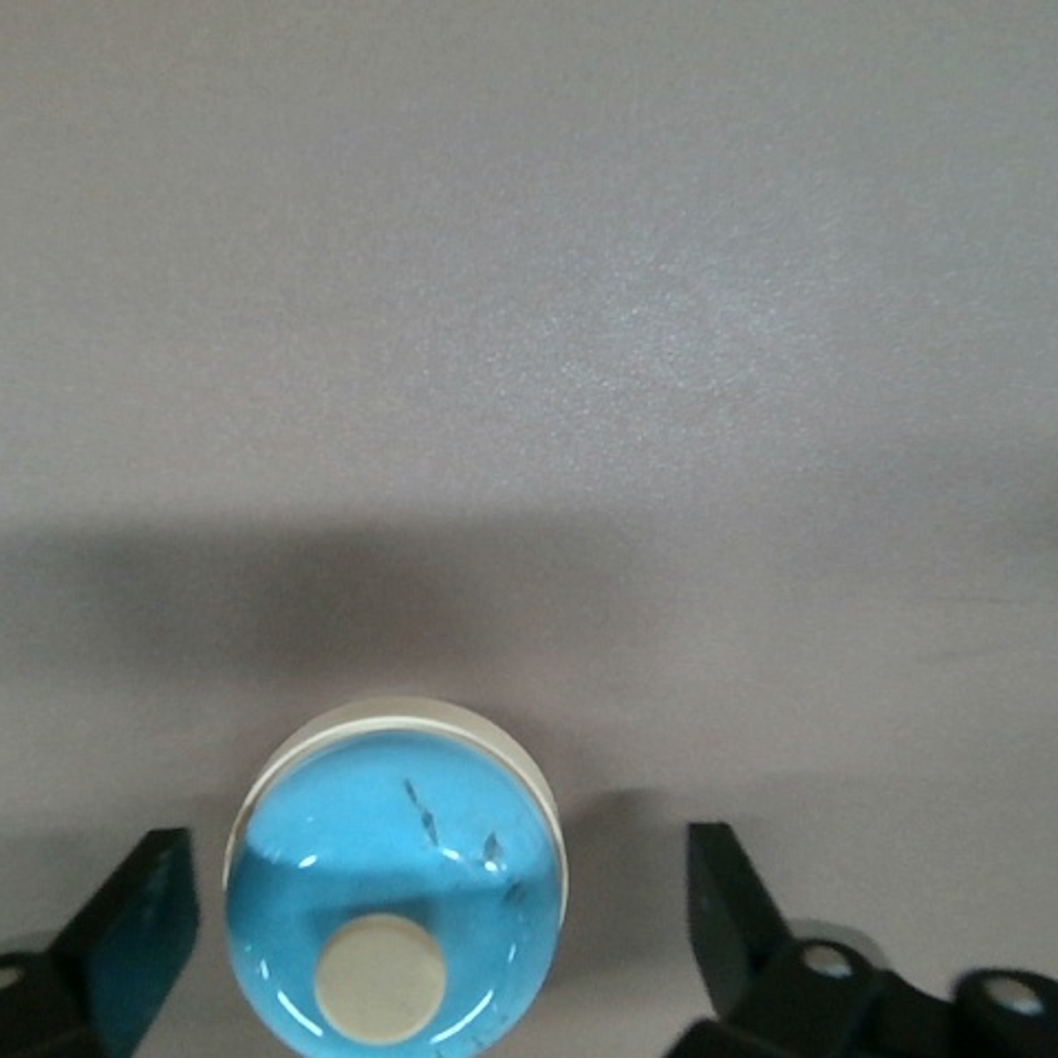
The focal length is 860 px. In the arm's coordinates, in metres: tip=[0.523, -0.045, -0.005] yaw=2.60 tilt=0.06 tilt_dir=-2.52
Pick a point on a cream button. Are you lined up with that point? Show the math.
Cream button: pixel (382, 981)
Where the gripper would land: (440, 842)
Error right in the picture ≈ -0.007 m
Error up in the picture ≈ -0.002 m
Picture right, in the arm's axes = (cos(yaw), sin(yaw)) = (cos(2.60), sin(2.60)) = (-0.857, 0.516)
Picture up, in the arm's axes = (-sin(yaw), cos(yaw)) = (-0.516, -0.857)
Move = error right × picture right + error up × picture up = -0.007 × (-0.857, 0.516) + (-0.002) × (-0.516, -0.857) = (0.007, -0.002) m
Target = tip + move = (0.523, -0.045) + (0.007, -0.002) = (0.530, -0.047) m
Distance to move = √(0.007² + (-0.002)²) = 0.007 m
Lined up (within 0.02 m)? 0.007 < 0.02, so yes
